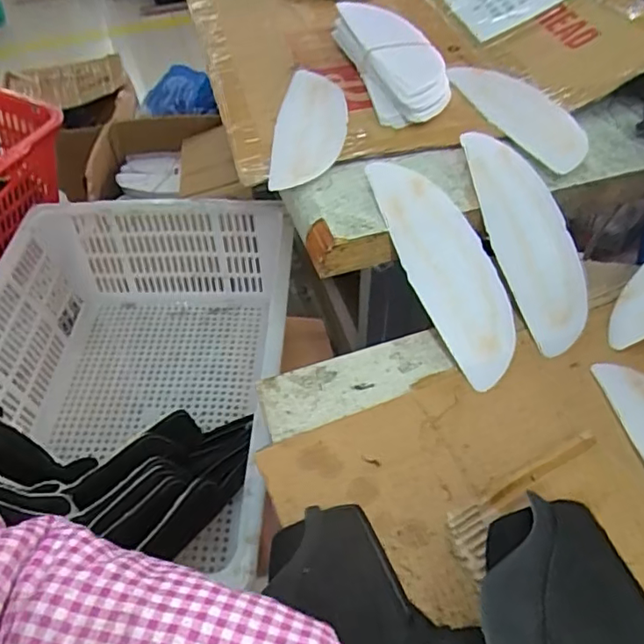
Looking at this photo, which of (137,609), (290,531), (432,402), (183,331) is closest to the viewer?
(137,609)

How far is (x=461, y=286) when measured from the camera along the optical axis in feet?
1.59

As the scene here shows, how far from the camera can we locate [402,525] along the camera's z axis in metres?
0.39

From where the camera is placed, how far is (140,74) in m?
2.57

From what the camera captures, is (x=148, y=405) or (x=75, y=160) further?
(x=75, y=160)

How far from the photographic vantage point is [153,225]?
2.943 feet

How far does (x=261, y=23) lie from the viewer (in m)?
0.76

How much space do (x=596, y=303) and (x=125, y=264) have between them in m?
0.72

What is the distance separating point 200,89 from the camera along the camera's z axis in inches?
70.57

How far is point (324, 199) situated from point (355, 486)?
0.26 metres

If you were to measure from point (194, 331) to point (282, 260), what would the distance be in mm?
186

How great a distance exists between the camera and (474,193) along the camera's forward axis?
0.53 m

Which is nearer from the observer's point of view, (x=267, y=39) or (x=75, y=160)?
(x=267, y=39)

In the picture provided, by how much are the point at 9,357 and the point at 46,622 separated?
2.121 feet

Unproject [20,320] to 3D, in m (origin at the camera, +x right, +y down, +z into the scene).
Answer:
(-0.438, -0.002, 0.846)

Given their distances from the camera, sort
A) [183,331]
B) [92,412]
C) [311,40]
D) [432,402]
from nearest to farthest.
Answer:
[432,402] < [311,40] < [92,412] < [183,331]

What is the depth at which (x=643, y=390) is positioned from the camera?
17.46 inches

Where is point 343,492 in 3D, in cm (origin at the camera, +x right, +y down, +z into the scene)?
(1.5, 11.9, 40.4)

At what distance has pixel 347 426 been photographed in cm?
44.1

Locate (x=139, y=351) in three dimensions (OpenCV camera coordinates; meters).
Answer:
(-0.289, 0.046, 0.919)

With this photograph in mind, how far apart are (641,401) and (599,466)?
7.6 cm

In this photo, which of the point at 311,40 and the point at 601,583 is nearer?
the point at 601,583

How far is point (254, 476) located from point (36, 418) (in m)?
0.40
